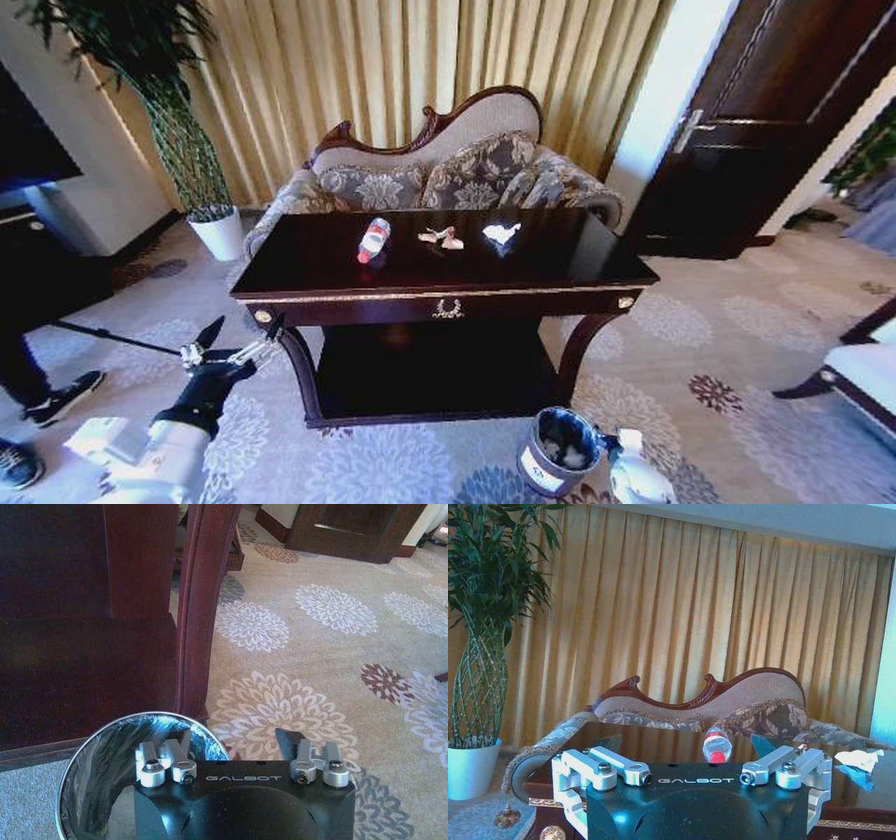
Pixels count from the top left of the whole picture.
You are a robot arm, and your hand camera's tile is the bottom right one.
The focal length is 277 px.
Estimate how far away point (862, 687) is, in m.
2.841
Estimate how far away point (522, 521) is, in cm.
185.7
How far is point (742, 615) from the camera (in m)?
2.704
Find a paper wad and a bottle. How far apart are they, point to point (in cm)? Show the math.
Paper wad: at (860, 759), depth ≈ 74.9 cm
Bottle: at (715, 746), depth ≈ 67.2 cm
Offset across the image ≈ 41.5 cm
Depth offset = 74.9 − 67.2 = 7.7 cm
Distance = √(offset across the image² + depth offset²) = √(41.5² + 7.7²) = 42.2 cm
